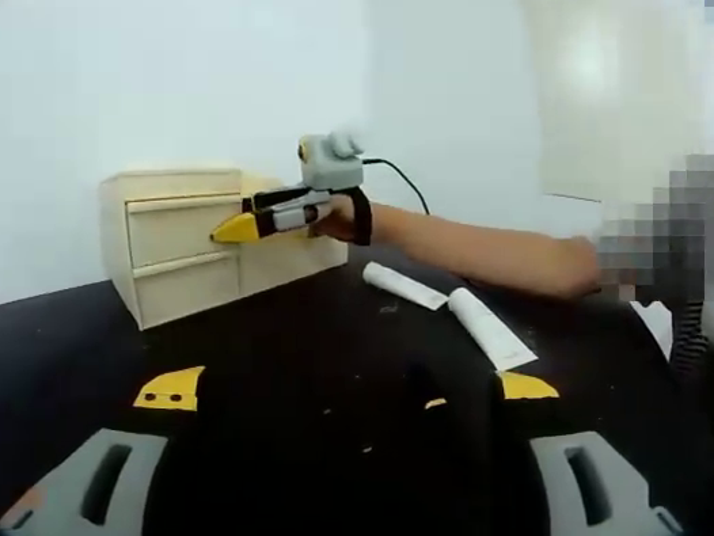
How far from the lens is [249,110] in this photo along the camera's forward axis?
0.470 meters

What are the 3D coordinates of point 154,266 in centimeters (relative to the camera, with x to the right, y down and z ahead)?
(-18.5, 0.2, 21.6)

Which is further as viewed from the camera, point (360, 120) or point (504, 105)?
point (360, 120)

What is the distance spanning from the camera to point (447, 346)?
0.778ft

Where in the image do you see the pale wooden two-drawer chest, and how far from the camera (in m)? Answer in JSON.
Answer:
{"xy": [171, 242], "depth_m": 0.229}

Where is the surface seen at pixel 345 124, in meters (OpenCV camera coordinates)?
(-0.029, -0.393, 0.718)

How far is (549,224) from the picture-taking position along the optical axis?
60.4cm

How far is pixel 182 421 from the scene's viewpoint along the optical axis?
7.0 cm

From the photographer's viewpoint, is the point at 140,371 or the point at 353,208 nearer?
the point at 140,371

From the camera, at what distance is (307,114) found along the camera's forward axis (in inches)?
23.67

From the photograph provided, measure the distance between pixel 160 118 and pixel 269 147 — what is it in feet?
0.810

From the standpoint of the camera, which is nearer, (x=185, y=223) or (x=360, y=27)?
(x=185, y=223)

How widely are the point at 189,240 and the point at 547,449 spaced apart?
0.977 ft

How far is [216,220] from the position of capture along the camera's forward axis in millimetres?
267

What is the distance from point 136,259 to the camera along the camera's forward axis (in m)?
0.201

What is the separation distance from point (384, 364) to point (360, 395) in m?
0.041

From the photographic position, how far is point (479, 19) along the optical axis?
0.523 metres

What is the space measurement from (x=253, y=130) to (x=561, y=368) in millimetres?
601
